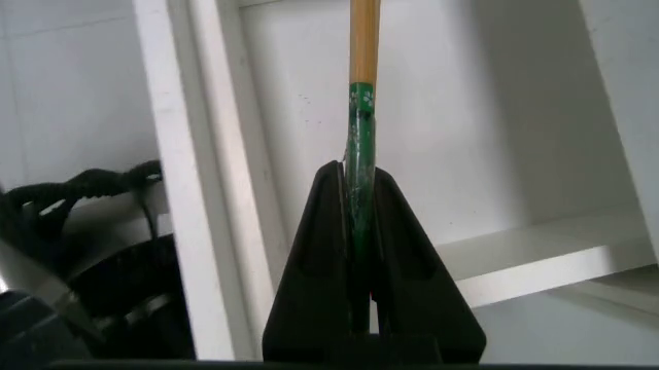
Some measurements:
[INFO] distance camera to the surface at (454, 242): 0.35 m
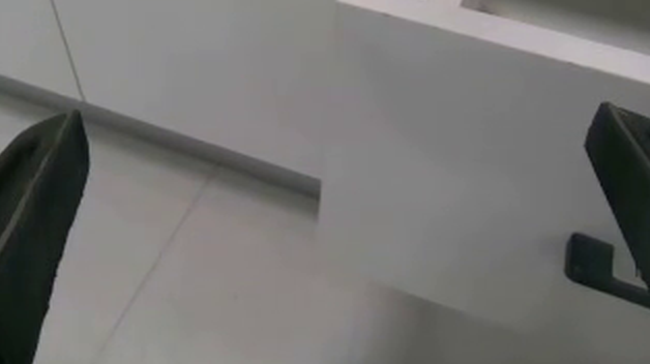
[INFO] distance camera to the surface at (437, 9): 0.30 m
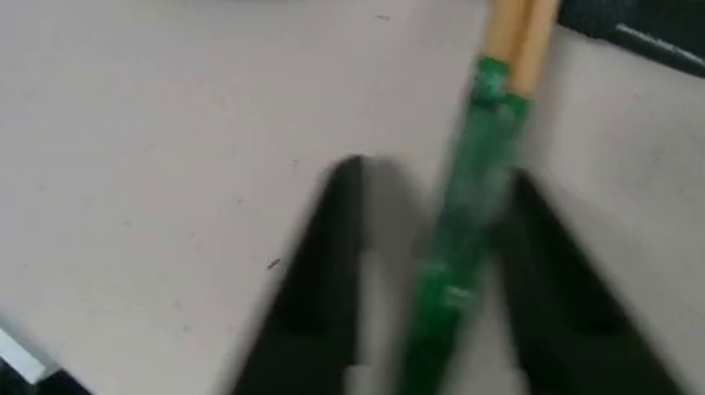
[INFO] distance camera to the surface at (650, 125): 0.13 m
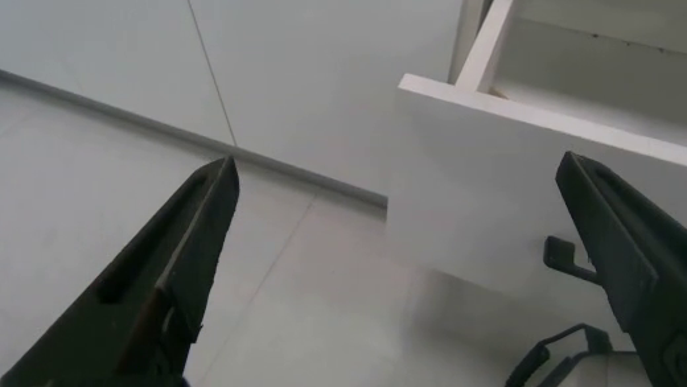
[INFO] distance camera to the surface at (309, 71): 0.64 m
